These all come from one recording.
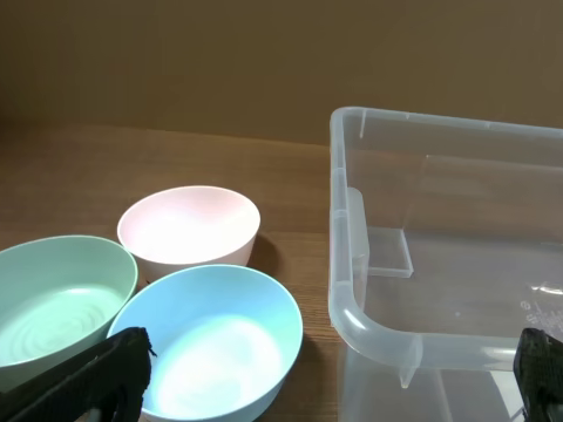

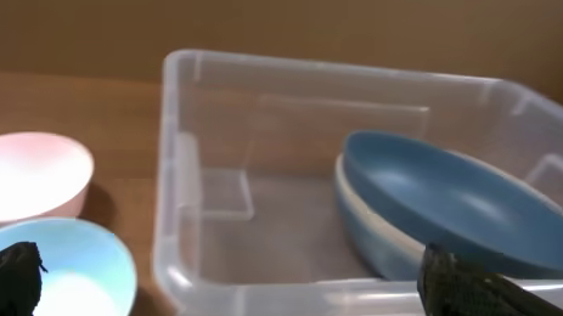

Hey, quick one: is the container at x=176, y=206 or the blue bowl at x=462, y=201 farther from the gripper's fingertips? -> blue bowl
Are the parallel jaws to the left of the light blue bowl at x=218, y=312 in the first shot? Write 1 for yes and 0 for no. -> 0
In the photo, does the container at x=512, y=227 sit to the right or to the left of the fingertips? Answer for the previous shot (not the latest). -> right
